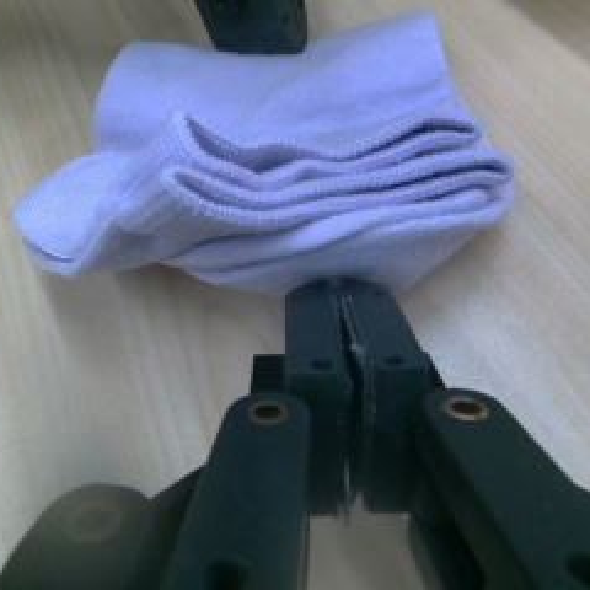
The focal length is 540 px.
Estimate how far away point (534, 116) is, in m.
0.136
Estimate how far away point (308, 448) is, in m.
0.061
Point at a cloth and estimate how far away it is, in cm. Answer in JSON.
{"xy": [286, 170], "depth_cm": 9.1}
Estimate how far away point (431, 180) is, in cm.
9.4
